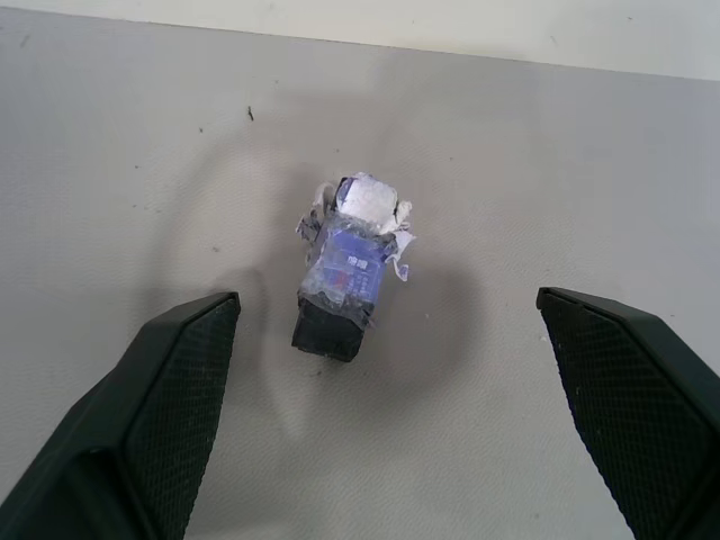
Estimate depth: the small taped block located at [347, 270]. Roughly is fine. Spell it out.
ten centimetres
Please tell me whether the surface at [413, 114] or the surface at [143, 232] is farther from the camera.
the surface at [413, 114]
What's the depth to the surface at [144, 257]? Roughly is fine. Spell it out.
eleven centimetres
